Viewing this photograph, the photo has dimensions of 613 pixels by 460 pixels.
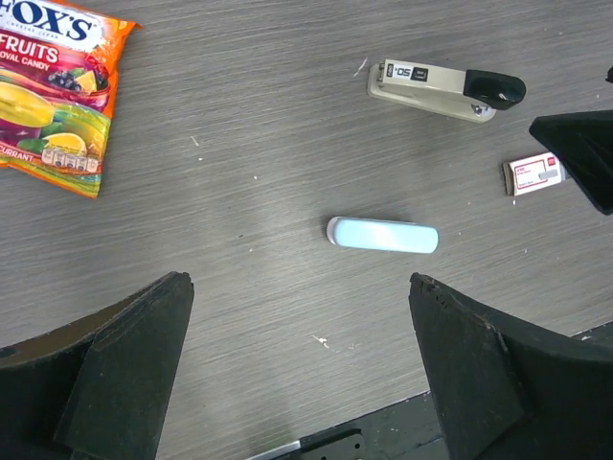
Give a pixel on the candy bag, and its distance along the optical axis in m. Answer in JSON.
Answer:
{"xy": [53, 91], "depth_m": 0.307}

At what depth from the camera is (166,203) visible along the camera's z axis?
36.2cm

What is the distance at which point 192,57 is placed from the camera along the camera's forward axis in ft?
1.17

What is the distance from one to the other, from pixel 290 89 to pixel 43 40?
211mm

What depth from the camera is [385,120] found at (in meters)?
0.40

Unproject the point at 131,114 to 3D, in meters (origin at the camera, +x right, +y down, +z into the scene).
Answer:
(-0.164, -0.110, 0.348)

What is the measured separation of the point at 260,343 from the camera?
1.290 ft

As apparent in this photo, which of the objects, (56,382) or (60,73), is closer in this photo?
(56,382)

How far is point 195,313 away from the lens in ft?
1.24

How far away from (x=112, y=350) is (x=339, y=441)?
40.0 centimetres

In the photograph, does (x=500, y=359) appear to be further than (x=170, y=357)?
No

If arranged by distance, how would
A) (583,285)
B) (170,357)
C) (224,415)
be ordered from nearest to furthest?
1. (170,357)
2. (224,415)
3. (583,285)

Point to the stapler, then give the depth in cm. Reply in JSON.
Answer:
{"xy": [426, 84], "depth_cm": 36.4}

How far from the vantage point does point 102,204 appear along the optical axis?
1.145ft

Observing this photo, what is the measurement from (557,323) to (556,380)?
19.93 inches

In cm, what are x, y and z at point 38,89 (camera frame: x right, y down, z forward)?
(-22.0, -11.6, 30.4)

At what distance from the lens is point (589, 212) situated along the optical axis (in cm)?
47.2

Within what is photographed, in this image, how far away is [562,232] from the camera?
18.32 inches

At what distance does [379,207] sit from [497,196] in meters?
0.15

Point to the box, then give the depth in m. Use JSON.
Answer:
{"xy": [532, 174], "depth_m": 0.434}
